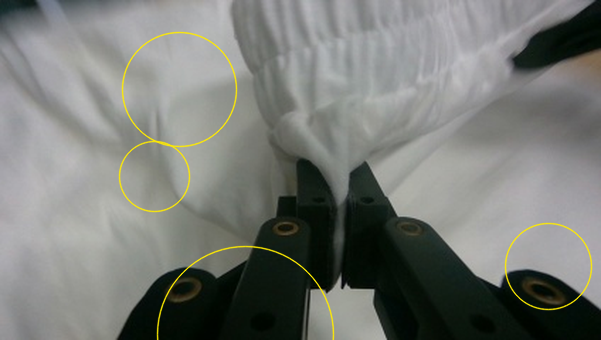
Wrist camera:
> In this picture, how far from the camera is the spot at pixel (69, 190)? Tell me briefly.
Roughly 21.4 cm from the viewpoint.
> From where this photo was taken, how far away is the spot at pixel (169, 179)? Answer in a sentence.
It's about 22.3 cm away.
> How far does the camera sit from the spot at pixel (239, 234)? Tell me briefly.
Looks like 20.1 cm.
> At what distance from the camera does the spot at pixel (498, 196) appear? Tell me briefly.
22.9 cm or so.
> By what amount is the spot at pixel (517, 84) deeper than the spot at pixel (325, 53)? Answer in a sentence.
The spot at pixel (517, 84) sits 4.7 cm further back.
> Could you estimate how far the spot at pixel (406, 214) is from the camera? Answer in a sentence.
The camera is 21.4 cm from the spot at pixel (406, 214).
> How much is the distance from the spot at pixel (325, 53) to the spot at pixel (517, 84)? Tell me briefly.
Estimated: 11.9 cm.
